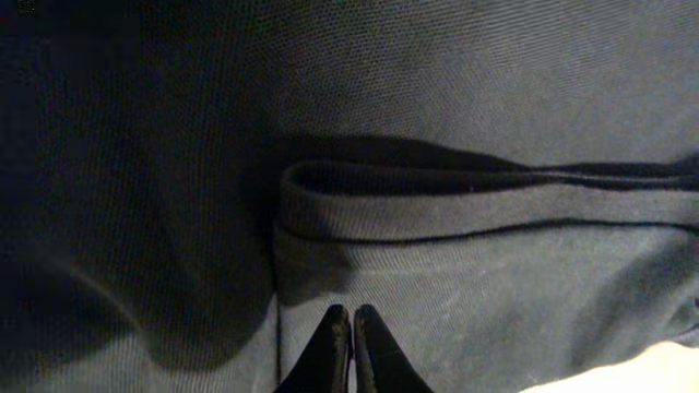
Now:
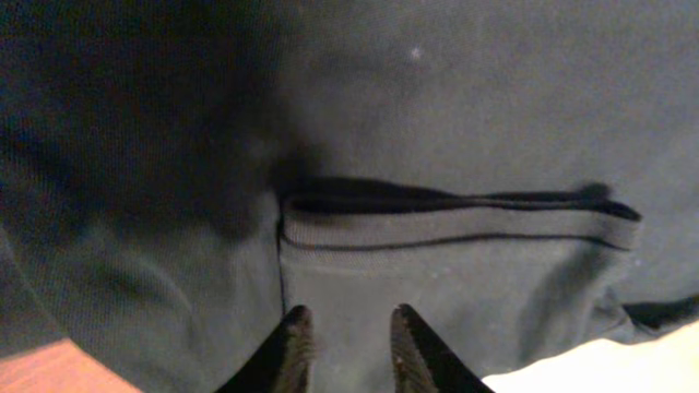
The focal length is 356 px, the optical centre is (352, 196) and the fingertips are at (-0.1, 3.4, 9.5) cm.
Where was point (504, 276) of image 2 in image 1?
[570, 273]
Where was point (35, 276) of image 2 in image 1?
out of view
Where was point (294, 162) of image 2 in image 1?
[296, 113]
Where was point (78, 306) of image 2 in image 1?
out of view
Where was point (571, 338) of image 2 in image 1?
[639, 345]
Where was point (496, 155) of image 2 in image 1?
[584, 111]
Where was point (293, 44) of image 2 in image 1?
out of view
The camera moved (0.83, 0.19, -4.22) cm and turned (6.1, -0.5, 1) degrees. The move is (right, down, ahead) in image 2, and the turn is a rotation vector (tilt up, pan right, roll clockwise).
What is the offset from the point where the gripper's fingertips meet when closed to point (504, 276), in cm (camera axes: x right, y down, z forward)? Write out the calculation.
Same point in image 1: (570, 273)
Lens distortion: small
Without the rotation = (570, 273) rotated by (-6.1, 0.5, -1) degrees = (582, 310)
Shift in x = 582 − 504 = 78 px
Pixels from centre = 582 − 352 = 230 px
Depth = (focal length × move right − pixels from centre × move ahead) ÷ shift = (356 × 0.83 − 230 × (-4.22)) ÷ 78 = (295.48 − (-970.6)) ÷ 78 = 1266.08 ÷ 78 = 16.2 cm
Right of the camera = (x − centre x) × depth ÷ focal length = (504 − 352) × 16.2 ÷ 356 = 6.9 cm
Down from the camera = (y − centre y) × depth ÷ focal length = (276 − 196) × 16.2 ÷ 356 = 3.6 cm
From the fingertips = (right, down, depth) − fingertips = (6.9, 3.6, 16.2) − (-0.1, 3.4, 9.5) = (7.0, 0.2, 6.7) cm
Would the fingertips close on that exact spot? no
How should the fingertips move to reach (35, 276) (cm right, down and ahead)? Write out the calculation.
Same point in image 1: out of view, so can't triangulate
Depth by eye ≈ 10.7 cm
Right of the camera ≈ -9.7 cm
Down from the camera ≈ 2.4 cm
From the fingertips = (right, down, depth) − fingertips = (-9.7, 2.4, 10.7) − (-0.1, 3.4, 9.5) = (-9.6, -1.0, 1.2) cm
Would the fingertips close on that exact spot? no
